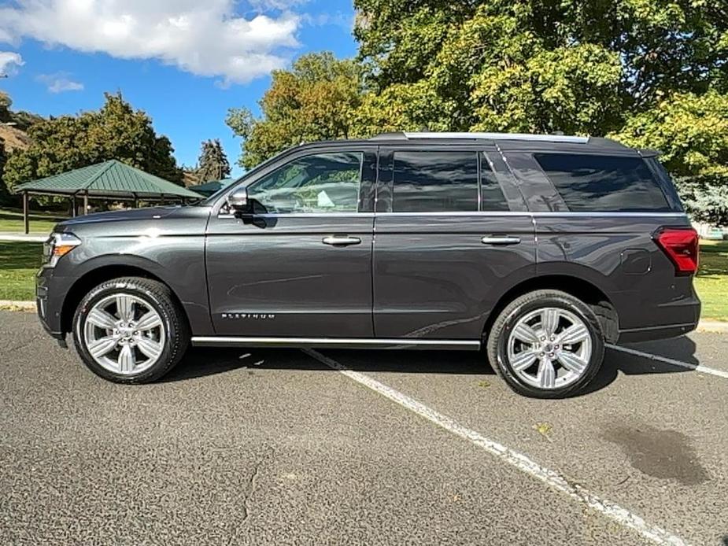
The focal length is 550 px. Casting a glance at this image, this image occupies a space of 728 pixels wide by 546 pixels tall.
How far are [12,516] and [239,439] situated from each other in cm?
122

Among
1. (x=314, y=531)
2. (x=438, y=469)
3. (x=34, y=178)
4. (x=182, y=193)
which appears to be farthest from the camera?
(x=34, y=178)

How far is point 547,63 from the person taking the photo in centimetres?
992

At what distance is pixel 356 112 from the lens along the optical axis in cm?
1346

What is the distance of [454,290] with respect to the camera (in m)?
4.16

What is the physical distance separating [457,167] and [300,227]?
4.32 feet

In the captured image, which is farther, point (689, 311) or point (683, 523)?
point (689, 311)

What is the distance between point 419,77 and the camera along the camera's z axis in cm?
1320

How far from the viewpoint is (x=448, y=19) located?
12.4m

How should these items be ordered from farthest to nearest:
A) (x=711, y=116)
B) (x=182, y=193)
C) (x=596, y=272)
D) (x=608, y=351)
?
(x=182, y=193) > (x=711, y=116) > (x=608, y=351) > (x=596, y=272)

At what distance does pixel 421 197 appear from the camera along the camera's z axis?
4.23 metres

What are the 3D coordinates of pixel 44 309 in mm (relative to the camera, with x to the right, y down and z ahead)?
(-2507, 287, 4309)

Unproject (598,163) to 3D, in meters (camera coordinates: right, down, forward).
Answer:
(1.84, -0.86, 4.30)

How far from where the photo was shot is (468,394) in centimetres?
425

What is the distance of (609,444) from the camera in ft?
11.3

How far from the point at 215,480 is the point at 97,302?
2.06 m

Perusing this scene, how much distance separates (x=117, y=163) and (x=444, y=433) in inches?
958

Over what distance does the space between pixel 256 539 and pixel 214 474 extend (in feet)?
2.14

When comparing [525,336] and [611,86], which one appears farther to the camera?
[611,86]

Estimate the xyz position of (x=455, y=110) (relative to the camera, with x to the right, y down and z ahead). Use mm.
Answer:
(1877, -3341, 11289)

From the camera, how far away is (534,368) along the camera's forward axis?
4.25 meters

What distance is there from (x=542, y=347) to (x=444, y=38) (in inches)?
371

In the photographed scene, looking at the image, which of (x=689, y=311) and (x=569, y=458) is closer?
(x=569, y=458)
